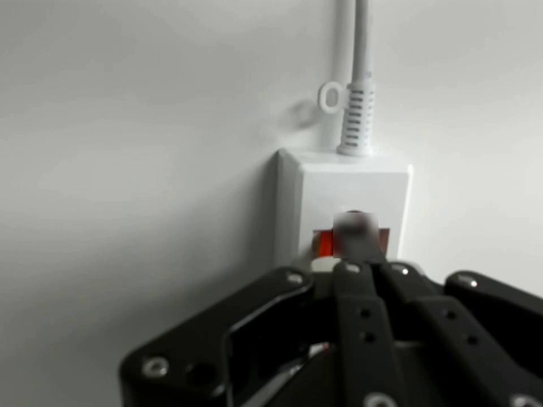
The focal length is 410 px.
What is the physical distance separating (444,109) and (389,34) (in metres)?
0.05

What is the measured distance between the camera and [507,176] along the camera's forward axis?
216 mm

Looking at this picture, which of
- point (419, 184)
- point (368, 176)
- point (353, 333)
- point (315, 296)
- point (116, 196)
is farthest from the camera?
point (419, 184)

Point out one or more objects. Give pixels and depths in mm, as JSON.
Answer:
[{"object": "red switch", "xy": [324, 243], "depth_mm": 171}]

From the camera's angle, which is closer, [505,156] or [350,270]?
[350,270]

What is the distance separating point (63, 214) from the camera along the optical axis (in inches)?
7.19

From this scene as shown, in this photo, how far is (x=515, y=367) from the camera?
0.252 ft

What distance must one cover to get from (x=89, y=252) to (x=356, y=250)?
12.2 cm

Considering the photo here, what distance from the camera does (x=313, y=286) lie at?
0.399ft

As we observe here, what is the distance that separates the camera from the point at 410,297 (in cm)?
10.9

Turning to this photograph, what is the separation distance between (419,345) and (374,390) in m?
0.03

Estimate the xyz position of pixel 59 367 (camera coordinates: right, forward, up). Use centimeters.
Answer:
(-10.5, 20.7, -8.1)

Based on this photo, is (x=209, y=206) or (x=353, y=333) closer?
(x=353, y=333)

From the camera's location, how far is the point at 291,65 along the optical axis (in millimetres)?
179

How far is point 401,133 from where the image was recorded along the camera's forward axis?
198 millimetres

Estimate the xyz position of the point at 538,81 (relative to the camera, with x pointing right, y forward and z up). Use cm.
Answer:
(13.1, 20.2, 6.0)

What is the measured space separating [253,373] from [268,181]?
0.10 meters

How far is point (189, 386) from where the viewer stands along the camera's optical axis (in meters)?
0.09
